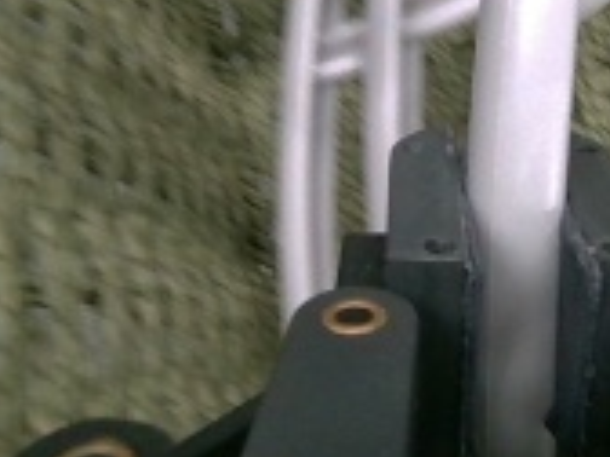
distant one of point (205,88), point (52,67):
point (205,88)
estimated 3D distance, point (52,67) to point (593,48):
4.9 in
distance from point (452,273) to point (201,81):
5.3 in
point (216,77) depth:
8.2 in
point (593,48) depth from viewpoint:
7.3 in
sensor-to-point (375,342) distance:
2.8 in
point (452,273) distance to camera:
3.0 in
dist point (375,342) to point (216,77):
5.9 in
